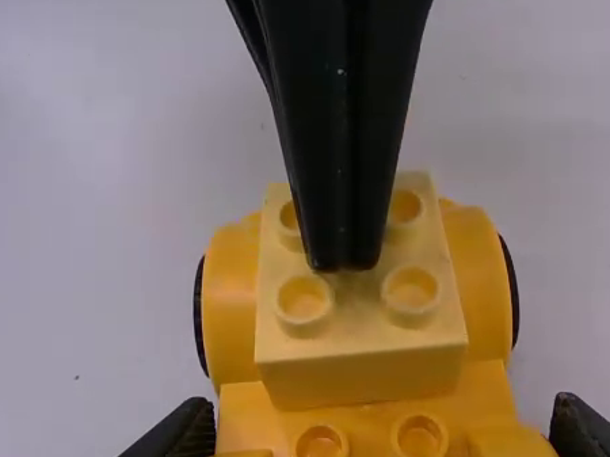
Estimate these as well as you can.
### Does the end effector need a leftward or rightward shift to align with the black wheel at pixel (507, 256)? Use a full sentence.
With the gripper as reference, the black wheel at pixel (507, 256) sits to the right.

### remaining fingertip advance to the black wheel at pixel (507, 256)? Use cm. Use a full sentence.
Looking down the gripper's axis, the fingertips are behind the black wheel at pixel (507, 256) by 2.0 cm.

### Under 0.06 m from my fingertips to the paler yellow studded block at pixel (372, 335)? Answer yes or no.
Yes.

